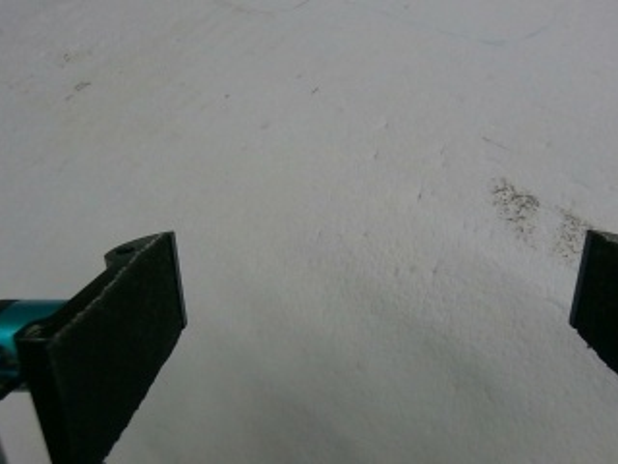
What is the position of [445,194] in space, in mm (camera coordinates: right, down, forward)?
(54, -15, 165)

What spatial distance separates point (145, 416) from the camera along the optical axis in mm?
132

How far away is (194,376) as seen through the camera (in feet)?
0.450

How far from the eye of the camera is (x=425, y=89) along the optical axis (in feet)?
0.654

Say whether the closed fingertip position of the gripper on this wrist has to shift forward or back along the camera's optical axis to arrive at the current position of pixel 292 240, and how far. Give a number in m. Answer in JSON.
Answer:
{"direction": "forward", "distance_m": 0.049}

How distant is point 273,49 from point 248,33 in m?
0.023

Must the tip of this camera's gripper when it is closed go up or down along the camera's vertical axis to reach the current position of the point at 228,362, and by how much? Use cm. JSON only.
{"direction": "down", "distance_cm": 3.6}

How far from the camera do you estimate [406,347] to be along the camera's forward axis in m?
0.134

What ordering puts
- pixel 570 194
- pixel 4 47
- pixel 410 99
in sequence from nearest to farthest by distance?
1. pixel 570 194
2. pixel 410 99
3. pixel 4 47

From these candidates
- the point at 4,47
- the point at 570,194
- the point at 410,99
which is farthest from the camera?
the point at 4,47

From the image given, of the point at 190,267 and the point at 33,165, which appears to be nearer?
the point at 190,267

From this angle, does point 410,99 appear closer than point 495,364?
No

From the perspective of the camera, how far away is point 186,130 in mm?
202

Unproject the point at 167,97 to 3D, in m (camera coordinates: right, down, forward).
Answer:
(-0.072, -0.069, 0.218)

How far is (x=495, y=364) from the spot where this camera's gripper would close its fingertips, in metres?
0.057

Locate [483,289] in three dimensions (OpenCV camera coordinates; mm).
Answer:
(60, 20, 141)

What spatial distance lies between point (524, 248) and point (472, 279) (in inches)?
0.94

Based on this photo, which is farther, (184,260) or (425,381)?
(184,260)

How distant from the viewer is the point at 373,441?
0.120 meters

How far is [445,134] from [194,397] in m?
0.144

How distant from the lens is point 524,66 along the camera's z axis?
201mm

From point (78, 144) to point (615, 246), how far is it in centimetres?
21.6

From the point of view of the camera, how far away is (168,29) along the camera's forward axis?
25.3 centimetres

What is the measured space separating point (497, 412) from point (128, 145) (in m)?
0.186

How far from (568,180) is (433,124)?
6.0 cm

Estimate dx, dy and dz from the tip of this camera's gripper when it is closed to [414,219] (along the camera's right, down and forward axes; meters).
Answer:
(0.026, -0.011, 0.048)

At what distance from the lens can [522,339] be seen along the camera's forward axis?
5.13 inches
